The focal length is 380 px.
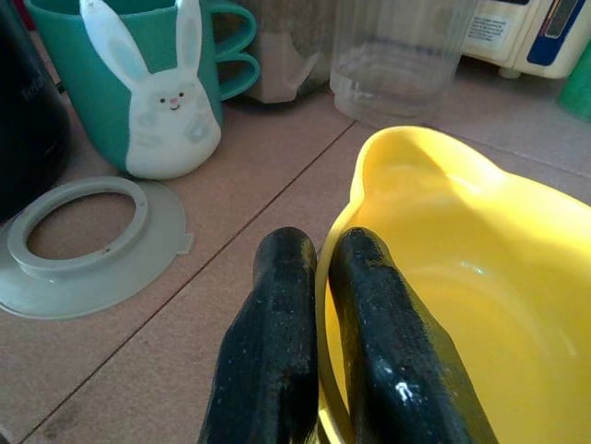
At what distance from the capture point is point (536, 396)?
0.134 meters

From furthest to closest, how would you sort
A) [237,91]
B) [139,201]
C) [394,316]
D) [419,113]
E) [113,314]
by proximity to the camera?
[419,113]
[237,91]
[139,201]
[113,314]
[394,316]

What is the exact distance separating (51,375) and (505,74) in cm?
39.3

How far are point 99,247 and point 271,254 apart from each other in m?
0.145

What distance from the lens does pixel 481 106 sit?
30.1cm

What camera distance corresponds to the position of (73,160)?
0.230 m

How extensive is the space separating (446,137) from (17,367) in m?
0.190

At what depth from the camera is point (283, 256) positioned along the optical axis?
7.9cm

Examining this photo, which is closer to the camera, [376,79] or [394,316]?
[394,316]

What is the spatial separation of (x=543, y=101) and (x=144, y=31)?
0.314m

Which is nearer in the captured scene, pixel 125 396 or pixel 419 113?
pixel 125 396

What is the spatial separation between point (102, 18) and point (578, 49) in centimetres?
31.8

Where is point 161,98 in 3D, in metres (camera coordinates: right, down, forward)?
(-0.067, -0.062, 0.181)

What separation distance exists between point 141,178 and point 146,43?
3.27 inches

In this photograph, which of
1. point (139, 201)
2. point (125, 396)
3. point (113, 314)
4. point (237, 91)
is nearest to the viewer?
point (125, 396)

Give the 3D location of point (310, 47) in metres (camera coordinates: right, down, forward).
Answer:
(0.010, -0.123, 0.255)

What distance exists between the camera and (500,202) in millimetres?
141

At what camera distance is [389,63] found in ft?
0.812

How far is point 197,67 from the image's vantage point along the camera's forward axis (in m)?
0.185

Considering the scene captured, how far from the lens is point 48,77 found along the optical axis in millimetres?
214

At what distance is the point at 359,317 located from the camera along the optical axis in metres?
0.064

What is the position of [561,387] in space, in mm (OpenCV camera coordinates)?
(96, 58, 131)

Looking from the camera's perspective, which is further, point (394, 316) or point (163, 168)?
point (163, 168)
